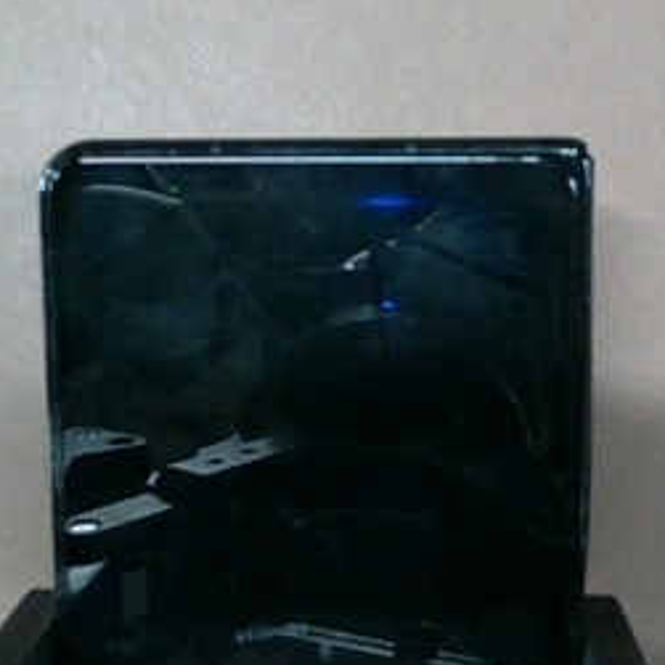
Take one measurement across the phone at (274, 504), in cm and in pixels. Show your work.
Physical span ≈ 6.7 cm
Edges: (54, 504), (586, 504)
Span in pixels = 586 − 54 = 532 px
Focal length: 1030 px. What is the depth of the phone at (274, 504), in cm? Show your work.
Depth = focal length × physical span / span in pixels = 1030 × 6.7 / 532 = 13.0 cm
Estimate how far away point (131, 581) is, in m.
0.13
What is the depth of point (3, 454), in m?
0.17
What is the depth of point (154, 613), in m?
0.13
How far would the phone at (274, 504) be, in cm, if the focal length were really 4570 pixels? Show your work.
Depth = focal length × physical span / span in pixels = 4570 × 6.7 / 532 = 57.6 cm
